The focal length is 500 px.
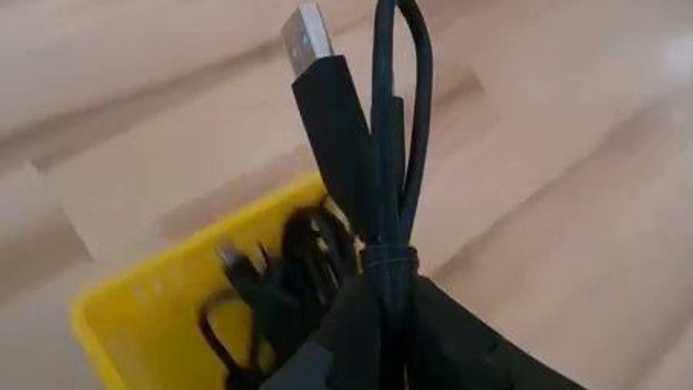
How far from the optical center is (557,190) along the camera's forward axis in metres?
0.307

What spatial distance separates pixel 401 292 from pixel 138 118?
0.175 m

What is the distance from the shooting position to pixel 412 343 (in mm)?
88

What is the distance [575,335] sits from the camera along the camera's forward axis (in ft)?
0.949

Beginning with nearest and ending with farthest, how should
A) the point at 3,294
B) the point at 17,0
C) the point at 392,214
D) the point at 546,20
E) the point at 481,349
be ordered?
the point at 481,349 < the point at 392,214 < the point at 3,294 < the point at 17,0 < the point at 546,20

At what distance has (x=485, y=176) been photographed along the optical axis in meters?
0.289

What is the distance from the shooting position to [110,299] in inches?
6.34

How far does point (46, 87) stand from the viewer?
0.214 metres

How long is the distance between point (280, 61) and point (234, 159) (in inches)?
2.28

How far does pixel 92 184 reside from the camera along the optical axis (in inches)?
8.37

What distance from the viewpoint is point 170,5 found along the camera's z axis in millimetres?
241

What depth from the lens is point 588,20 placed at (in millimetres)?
349

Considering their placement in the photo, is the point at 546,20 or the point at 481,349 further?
the point at 546,20

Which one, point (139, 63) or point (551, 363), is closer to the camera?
point (139, 63)

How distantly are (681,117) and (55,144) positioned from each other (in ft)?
1.327

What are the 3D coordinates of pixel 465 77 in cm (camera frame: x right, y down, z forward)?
(7.1, -7.0, 29.8)

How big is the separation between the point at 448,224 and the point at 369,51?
10.5cm

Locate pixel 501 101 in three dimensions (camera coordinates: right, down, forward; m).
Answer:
(0.095, -0.057, 0.305)

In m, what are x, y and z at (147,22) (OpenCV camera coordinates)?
(-0.093, -0.081, 0.236)

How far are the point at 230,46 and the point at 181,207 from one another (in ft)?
0.277

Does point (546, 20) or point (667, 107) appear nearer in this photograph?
point (546, 20)

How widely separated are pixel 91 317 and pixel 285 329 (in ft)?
0.214

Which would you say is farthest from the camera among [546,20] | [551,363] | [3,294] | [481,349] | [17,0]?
[546,20]
